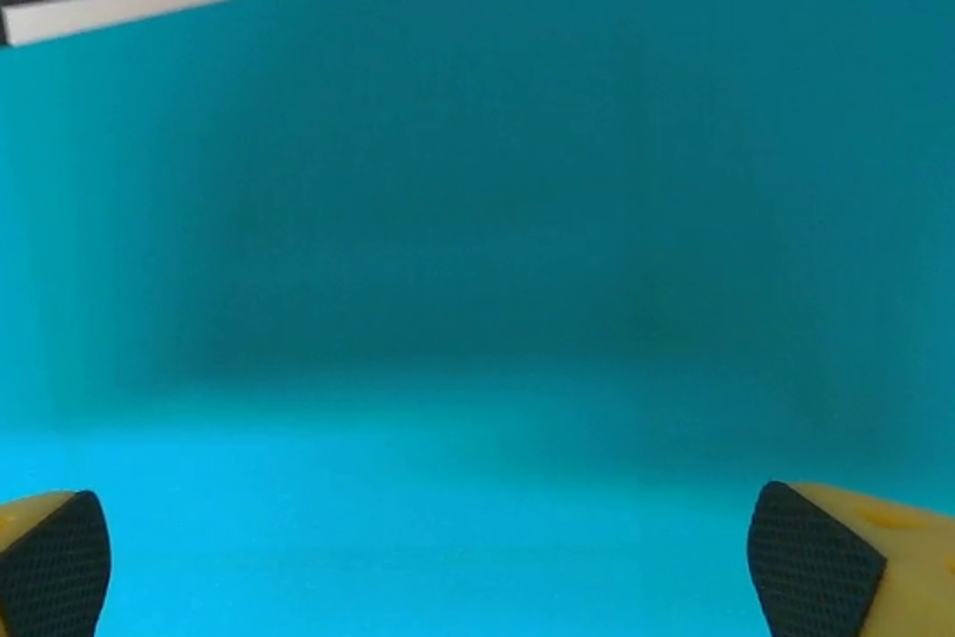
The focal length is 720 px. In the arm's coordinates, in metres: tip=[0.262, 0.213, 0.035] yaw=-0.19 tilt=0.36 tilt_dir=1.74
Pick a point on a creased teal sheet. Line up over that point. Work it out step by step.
Creased teal sheet: pixel (425, 294)
Where the gripper would land: (447, 447)
Offset right in the image ≈ -0.003 m
Offset up in the image ≈ 0.026 m
Image right, in the arm's axes = (cos(yaw), sin(yaw)) = (cos(-0.19), sin(-0.19)) = (0.982, -0.189)
Image up, in the arm's axes = (-sin(yaw), cos(yaw)) = (0.189, 0.982)
Move = offset right × image right + offset up × image up = -0.003 × (0.982, -0.189) + 0.026 × (0.189, 0.982) = (0.002, 0.026) m
New position = tip + move = (0.262, 0.213) + (0.002, 0.026) = (0.264, 0.239) m
Length of the move = √(0.002² + 0.026²) = 0.026 m
Lined up already (within 0.02 m)? 0.026 ≥ 0.02, so no
